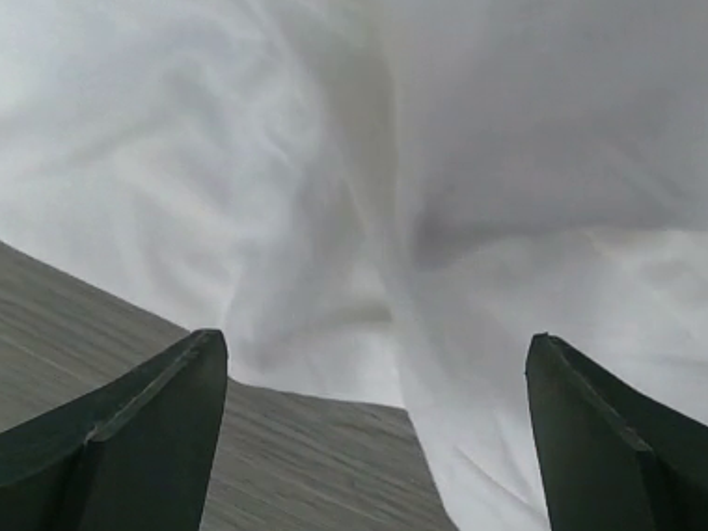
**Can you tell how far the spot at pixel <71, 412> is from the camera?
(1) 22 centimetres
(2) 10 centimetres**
(2)

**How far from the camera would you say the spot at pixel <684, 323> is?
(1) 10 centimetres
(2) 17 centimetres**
(2)

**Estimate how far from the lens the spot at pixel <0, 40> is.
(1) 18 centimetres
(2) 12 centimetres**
(1)

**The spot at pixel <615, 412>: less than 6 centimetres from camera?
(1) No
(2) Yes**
(1)

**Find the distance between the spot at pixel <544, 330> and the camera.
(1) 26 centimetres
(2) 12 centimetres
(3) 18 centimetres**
(3)

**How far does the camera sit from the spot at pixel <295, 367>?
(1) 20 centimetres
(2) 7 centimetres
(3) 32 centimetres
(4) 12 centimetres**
(1)

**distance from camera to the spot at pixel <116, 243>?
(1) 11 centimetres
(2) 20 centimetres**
(2)

